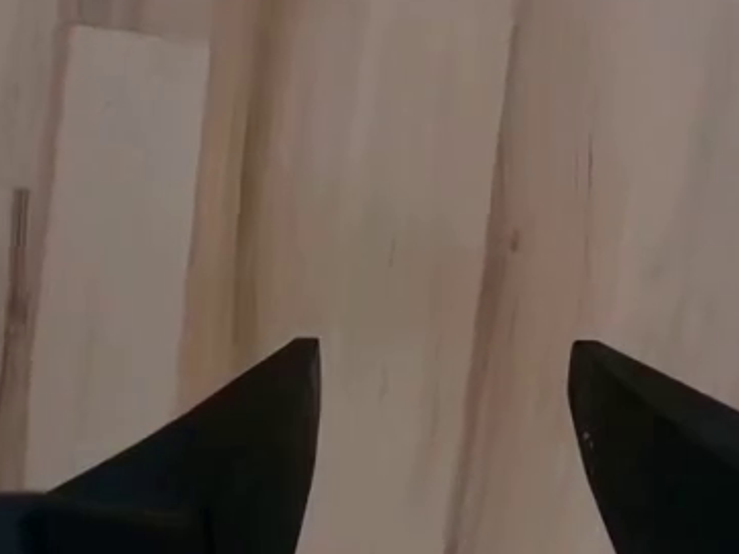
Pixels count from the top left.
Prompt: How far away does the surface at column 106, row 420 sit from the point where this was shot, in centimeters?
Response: Depth: 21.0 cm.

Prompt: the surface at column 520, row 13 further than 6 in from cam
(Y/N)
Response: Y.

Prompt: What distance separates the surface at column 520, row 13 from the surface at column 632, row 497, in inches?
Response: Best guess: 6.5 in.

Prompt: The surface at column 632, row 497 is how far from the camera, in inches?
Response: It's roughly 3.4 in from the lens.

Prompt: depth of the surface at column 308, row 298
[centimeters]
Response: Roughly 21.0 cm from the viewpoint.

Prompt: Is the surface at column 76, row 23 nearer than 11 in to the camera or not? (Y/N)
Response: Y.

